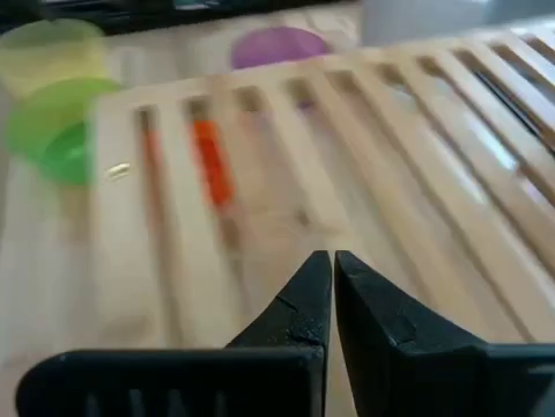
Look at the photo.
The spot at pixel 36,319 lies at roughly 30 centimeters from the camera.
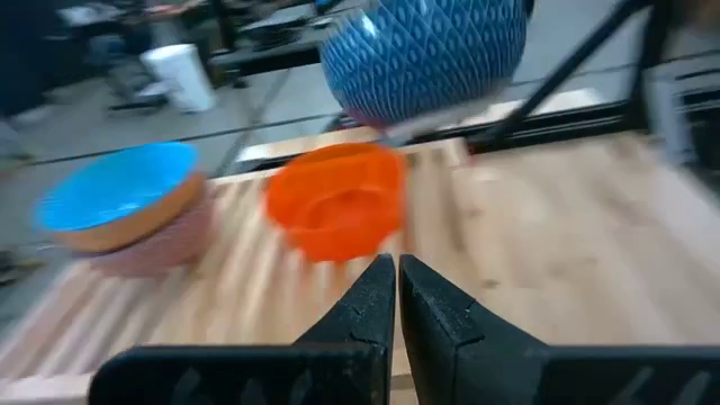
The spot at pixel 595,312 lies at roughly 38 centimeters from the camera.
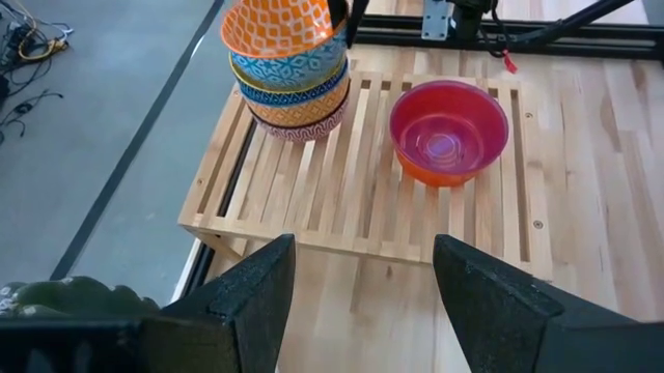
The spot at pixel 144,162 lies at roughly 172 centimeters from the camera.
